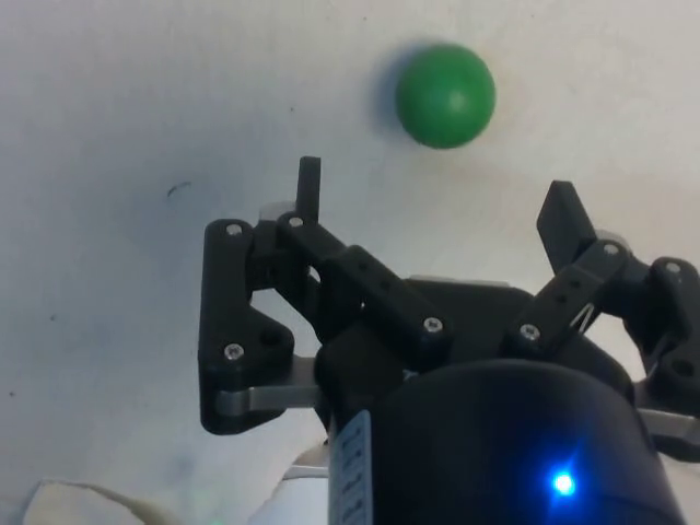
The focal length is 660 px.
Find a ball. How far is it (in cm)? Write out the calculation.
Pixel: (445, 90)
Opposite edges: (409, 133), (481, 60)
Apparent size = sqrt((481 - 409)^2 + (133 - 60)^2) = 103 px
True size: about 4.2 cm
Distance = focal length * true size / apparent size = 660 * 4.2 / 103 = 26.9 cm
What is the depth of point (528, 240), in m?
0.37
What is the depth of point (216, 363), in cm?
13.7
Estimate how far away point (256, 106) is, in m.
0.32
